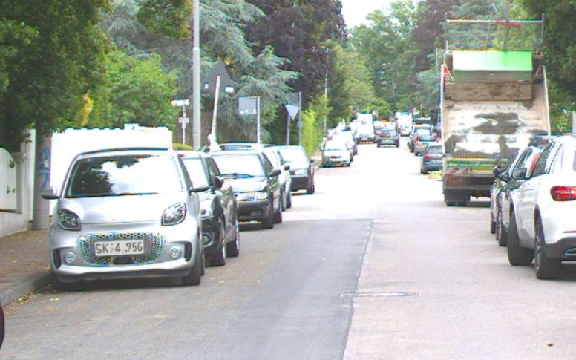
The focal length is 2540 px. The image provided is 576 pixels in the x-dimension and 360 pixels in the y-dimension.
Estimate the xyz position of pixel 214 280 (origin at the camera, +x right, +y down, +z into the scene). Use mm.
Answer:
(-803, 1110, 28192)

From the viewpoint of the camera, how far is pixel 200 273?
2818cm

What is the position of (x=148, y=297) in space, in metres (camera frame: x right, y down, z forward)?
(-1.48, 1.24, 27.10)

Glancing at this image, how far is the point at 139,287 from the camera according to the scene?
2865 centimetres

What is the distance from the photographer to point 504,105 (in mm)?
59722

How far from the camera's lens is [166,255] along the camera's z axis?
28.1 metres

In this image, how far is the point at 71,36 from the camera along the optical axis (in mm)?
38036

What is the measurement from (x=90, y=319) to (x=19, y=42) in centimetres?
1145

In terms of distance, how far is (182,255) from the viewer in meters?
28.0

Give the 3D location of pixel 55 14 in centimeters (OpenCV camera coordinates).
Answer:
(-348, -246, 3828)

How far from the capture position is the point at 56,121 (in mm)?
42147

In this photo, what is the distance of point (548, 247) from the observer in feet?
100

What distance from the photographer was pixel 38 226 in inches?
1597
